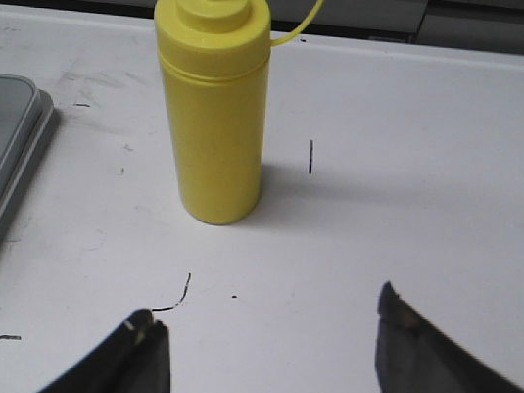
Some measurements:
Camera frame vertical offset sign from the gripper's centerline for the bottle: Up.
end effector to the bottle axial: 0.152 meters.
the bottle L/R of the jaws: Left.
